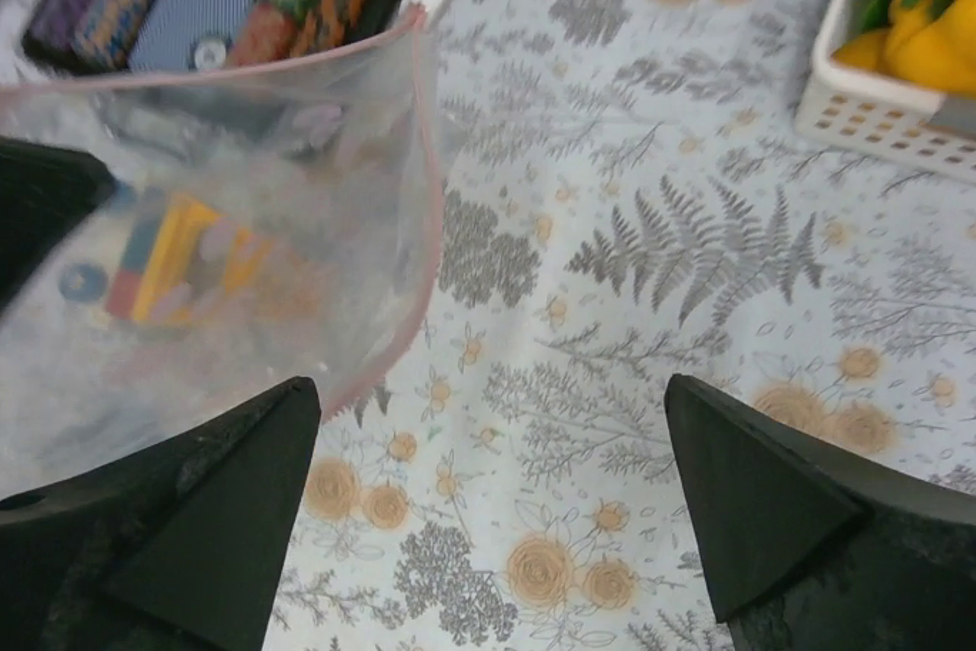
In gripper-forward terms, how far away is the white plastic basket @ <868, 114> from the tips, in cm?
22.2 cm

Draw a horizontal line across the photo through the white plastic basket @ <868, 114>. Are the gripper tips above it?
No

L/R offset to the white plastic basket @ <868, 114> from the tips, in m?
Right 0.208 m

